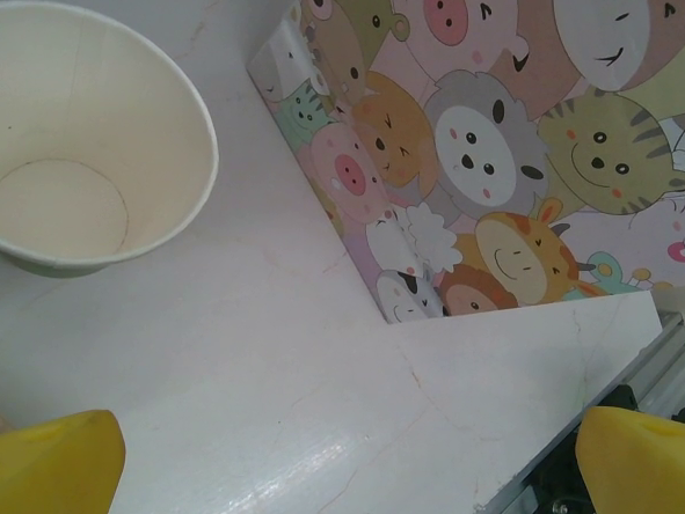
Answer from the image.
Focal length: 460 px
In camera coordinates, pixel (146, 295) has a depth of 250 mm.
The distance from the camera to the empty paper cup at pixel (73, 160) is 236 mm.
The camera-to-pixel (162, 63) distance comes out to 168 mm.
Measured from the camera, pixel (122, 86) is 180 mm away.
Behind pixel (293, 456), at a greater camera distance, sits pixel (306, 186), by 47 mm.
